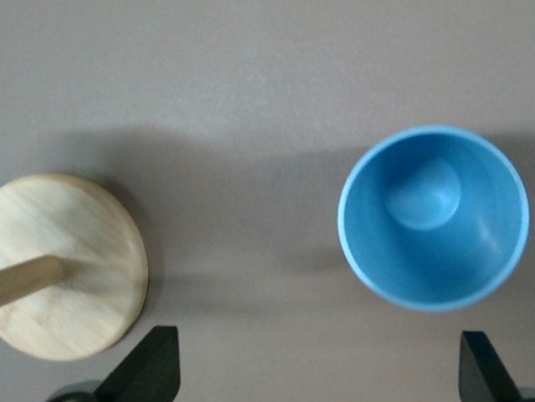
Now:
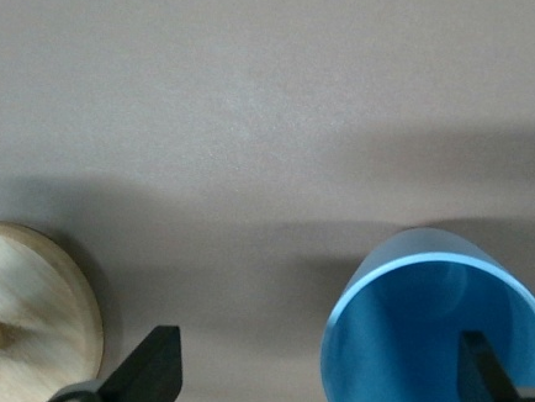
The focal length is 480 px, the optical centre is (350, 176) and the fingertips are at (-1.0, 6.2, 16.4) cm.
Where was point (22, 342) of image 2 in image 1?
[80, 274]
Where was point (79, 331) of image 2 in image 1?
[128, 261]
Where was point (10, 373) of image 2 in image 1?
[70, 301]
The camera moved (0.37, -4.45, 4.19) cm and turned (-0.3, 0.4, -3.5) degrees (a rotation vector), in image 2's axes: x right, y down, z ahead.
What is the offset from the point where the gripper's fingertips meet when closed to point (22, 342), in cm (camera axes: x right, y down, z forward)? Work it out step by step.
In image 1: (80, 274)
Lens distortion: small
Without the rotation = (80, 274) rotated by (0.3, -0.4, 3.5) degrees = (70, 255)
Shift in y = 255 - 342 = -87 px
Pixels from centre = 255 - 176 = 79 px
Depth = (focal length · move down - pixels from centre · move ahead) / shift = (480 · (-4.45) - 79 · 4.19) / (-87) = (-2136 - 331.01) / (-87) = -2467.01 / (-87) = 28.4 cm
Right of the camera ≈ -19.7 cm
Down from the camera ≈ 9.9 cm
Offset = (right, down, depth) - fingertips = (-19.7, 9.9, 28.4) - (-1.0, 6.2, 16.4) = (-18.7, 3.7, 12.0) cm
Would closing now pinch that exact spot? no
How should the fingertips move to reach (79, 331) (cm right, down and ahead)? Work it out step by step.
In image 1: (128, 261)
Lens distortion: small
Without the rotation = (128, 261) rotated by (0.3, -0.4, 3.5) degrees = (119, 245)
Shift in y = 245 - 331 = -86 px
Pixels from centre = 245 - 176 = 69 px
Depth = (focal length · move down - pixels from centre · move ahead) / shift = (480 · (-4.45) - 69 · 4.19) / (-86) = (-2136 - 289.11) / (-86) = -2425.11 / (-86) = 28.2 cm
Right of the camera ≈ -16.1 cm
Down from the camera ≈ 9.2 cm
Offset = (right, down, depth) - fingertips = (-16.1, 9.2, 28.2) - (-1.0, 6.2, 16.4) = (-15.1, 3.0, 11.8) cm
Would closing now pinch that exact spot? no
